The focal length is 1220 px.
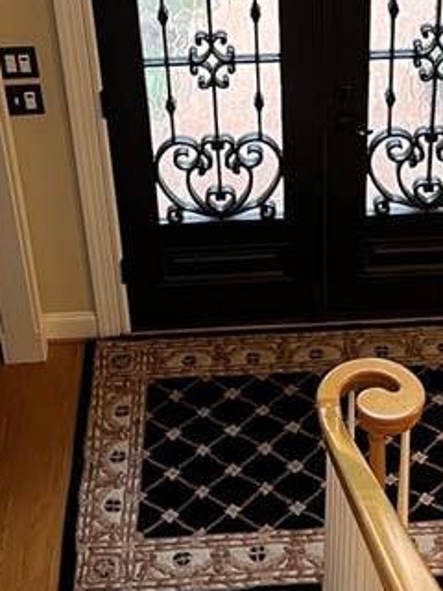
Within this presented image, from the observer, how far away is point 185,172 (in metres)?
4.45

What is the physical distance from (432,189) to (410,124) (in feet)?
1.01

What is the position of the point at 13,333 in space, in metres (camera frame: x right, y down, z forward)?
(-0.78, 0.14, 4.76)

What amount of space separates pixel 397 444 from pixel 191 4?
1723mm

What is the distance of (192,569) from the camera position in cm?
411

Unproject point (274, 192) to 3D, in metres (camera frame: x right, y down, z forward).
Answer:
(0.19, -0.38, 4.52)

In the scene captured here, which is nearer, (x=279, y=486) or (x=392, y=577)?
(x=392, y=577)

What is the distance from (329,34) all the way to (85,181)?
1.04 meters

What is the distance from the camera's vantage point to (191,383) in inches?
185

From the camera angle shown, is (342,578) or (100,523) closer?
(342,578)

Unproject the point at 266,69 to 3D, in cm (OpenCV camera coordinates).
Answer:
(15, -78, 417)

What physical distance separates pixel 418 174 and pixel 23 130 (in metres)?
1.43

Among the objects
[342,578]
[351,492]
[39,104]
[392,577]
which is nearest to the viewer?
[392,577]

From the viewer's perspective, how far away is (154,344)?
4.87 m

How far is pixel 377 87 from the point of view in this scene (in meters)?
4.23

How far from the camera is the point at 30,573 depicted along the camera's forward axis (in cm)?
414

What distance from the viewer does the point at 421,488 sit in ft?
14.0

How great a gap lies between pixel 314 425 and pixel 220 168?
981mm

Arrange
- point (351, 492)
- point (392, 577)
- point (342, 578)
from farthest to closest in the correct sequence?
point (342, 578)
point (351, 492)
point (392, 577)

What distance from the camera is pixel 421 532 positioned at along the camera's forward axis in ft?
13.6

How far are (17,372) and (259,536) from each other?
3.99 ft

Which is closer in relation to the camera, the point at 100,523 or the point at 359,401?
the point at 359,401

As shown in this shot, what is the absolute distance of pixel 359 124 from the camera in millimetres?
4297
